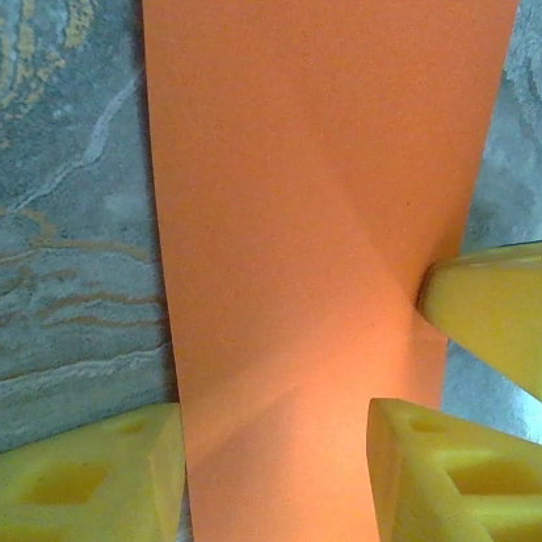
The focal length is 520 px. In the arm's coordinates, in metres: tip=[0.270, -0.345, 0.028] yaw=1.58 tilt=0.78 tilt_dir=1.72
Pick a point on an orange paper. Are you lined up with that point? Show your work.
Orange paper: at (326, 55)
Where the gripper would land, going straight down: (230, 397)
Error right in the picture ~ 0.022 m
Error up in the picture ~ 0.063 m
Picture right, in the arm's axes = (cos(yaw), sin(yaw)) = (cos(1.58), sin(1.58)) = (-0.009, 1.000)
Picture up, in the arm's axes = (-sin(yaw), cos(yaw)) = (-1.000, -0.009)
Move = error right * picture right + error up * picture up = 0.022 * (-0.009, 1.000) + 0.063 * (-1.000, -0.009) = (-0.063, 0.021) m
New position = tip + move = (0.270, -0.345) + (-0.063, 0.021) = (0.207, -0.324) m
Length of the move = sqrt((-0.063)**2 + 0.021**2) = 0.066 m
Lined up (within 0.02 m)? 0.066 >= 0.02, so no
